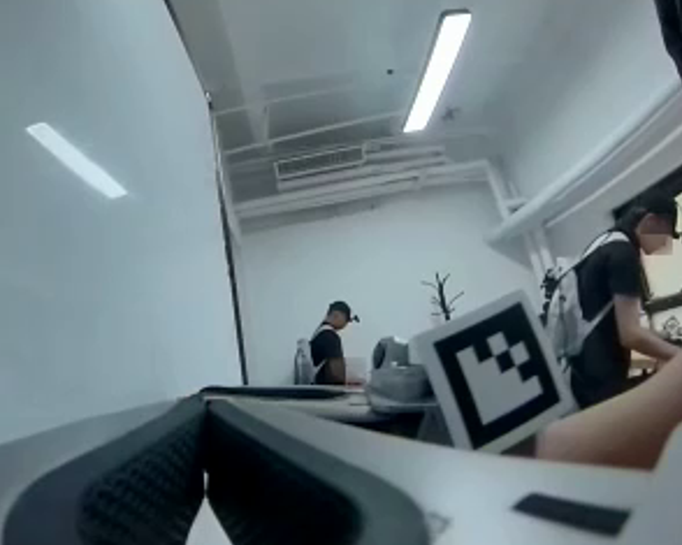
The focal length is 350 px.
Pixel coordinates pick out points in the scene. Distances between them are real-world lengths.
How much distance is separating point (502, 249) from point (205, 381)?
4.55 meters

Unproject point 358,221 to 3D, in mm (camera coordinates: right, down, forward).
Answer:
(214, -592, 4228)

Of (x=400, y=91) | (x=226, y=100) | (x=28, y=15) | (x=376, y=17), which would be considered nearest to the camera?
(x=28, y=15)

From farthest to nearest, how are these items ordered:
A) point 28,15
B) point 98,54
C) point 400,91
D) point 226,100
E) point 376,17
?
point 400,91
point 226,100
point 376,17
point 98,54
point 28,15

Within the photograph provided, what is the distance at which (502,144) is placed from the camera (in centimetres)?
431.5

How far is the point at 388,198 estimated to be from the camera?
435.5 centimetres

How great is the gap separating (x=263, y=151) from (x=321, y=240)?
121.1cm

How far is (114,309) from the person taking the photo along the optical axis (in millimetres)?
161

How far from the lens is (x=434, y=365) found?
164 mm

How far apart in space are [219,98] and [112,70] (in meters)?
3.17

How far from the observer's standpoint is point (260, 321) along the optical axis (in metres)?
3.77

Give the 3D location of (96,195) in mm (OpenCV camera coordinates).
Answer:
(-127, -40, 150)

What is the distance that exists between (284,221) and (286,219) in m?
0.04

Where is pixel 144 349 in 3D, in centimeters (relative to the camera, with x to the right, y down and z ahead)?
(-11.7, 5.1, 19.2)

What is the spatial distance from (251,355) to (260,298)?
0.64 metres

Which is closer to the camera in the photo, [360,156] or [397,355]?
[397,355]

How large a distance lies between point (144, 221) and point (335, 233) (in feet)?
13.01

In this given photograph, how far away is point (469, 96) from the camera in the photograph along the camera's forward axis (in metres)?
3.70

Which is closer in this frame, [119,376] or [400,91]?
[119,376]

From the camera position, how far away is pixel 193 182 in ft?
1.22

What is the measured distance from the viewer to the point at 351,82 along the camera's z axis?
314.7 cm

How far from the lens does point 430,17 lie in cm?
260.0

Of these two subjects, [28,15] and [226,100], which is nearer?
[28,15]
